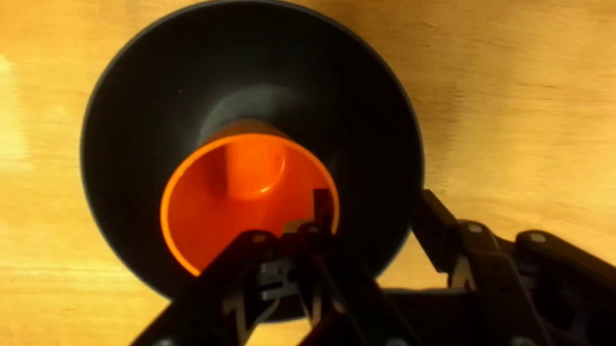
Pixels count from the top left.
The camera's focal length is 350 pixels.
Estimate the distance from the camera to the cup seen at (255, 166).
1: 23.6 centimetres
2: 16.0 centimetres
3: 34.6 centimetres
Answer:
1
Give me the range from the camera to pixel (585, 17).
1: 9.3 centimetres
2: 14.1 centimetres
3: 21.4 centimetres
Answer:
3
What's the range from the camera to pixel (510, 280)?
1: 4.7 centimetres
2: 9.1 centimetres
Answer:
2
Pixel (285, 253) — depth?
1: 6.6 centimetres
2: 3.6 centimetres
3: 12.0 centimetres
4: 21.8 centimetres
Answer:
3
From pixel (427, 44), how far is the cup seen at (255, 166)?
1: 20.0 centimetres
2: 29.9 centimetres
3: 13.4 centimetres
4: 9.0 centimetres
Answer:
3
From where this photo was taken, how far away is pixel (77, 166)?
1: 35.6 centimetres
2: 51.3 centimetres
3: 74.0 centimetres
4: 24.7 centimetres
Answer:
4
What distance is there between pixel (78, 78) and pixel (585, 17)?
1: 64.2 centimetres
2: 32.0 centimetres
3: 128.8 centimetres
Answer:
2
